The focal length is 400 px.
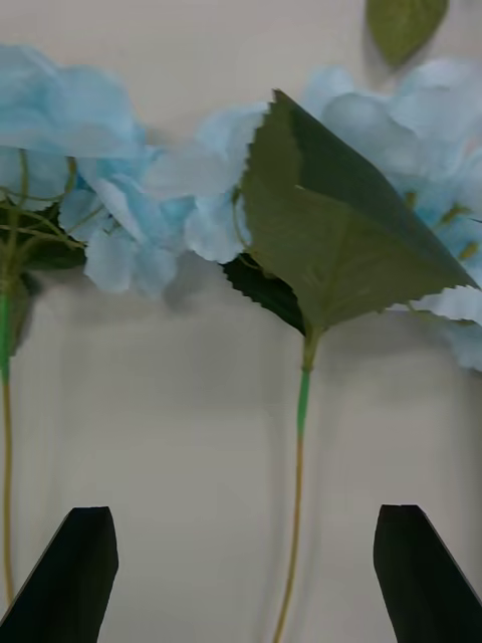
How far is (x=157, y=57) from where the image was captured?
0.234m

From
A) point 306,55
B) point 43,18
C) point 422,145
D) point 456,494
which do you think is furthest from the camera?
point 43,18

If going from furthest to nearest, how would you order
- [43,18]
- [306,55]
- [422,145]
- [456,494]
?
[43,18] > [306,55] > [456,494] > [422,145]

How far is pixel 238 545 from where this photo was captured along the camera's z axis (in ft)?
0.668

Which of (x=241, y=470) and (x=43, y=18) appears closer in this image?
(x=241, y=470)

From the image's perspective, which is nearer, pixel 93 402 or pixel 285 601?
pixel 285 601

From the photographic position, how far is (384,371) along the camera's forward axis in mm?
197

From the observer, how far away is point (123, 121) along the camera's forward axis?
6.72 inches

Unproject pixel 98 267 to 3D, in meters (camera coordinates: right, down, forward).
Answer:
(-0.064, -0.026, 0.185)

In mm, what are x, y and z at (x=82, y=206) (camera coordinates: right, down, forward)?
(-75, -57, 193)

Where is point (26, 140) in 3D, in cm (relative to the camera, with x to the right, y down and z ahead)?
(-8.1, -7.1, 15.1)

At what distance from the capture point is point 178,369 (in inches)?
8.54

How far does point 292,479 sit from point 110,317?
0.133 metres

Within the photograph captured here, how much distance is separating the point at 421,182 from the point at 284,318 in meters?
0.083

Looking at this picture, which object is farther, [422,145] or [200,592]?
[200,592]

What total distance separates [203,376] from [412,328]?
4.33 inches

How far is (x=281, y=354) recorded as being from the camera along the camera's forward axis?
0.207 meters

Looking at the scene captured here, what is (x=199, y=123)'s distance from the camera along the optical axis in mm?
226

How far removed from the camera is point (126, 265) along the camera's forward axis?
0.191 m

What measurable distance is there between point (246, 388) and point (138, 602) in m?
0.130

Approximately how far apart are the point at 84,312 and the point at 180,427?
0.087m

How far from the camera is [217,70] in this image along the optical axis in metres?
0.226

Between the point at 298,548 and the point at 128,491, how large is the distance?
0.313 ft
